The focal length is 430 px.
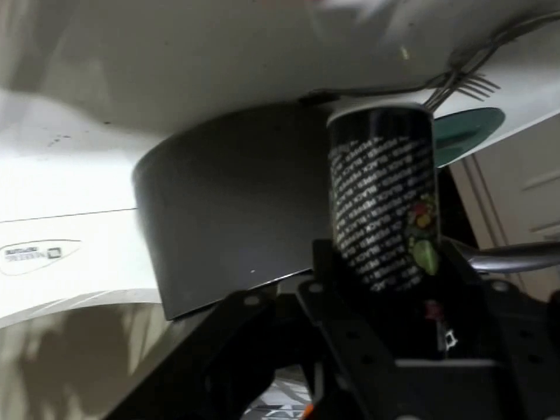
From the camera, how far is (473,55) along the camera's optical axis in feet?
1.04

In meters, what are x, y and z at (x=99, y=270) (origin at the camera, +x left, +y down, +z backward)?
(0.171, 0.058, -0.419)

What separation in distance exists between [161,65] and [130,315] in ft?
2.08

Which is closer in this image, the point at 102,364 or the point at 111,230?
the point at 111,230

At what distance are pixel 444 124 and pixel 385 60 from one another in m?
0.20

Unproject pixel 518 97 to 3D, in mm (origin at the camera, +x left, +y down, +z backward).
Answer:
(-269, -127, -469)

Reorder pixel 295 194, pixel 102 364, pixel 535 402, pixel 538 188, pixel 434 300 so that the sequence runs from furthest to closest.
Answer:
pixel 538 188 → pixel 102 364 → pixel 295 194 → pixel 434 300 → pixel 535 402

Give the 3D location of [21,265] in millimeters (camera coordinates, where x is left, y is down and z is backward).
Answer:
(220, 47, -381)

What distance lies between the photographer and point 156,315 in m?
0.79

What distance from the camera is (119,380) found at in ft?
2.41

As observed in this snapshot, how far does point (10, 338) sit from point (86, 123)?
1.789 feet

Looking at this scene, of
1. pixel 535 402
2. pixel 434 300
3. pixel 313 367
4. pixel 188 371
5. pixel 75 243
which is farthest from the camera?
pixel 75 243

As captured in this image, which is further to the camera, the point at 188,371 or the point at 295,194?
the point at 295,194

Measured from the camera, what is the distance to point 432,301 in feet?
0.45

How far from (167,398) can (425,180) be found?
10.1cm

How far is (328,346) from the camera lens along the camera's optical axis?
0.09 m

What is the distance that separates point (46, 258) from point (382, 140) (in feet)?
1.16

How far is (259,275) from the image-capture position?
26.3 cm

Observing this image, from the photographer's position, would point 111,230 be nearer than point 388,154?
No

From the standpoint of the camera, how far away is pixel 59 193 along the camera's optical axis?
346 mm

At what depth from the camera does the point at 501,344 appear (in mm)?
92

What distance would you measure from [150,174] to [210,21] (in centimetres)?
13.8

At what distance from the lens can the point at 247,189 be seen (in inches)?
11.04
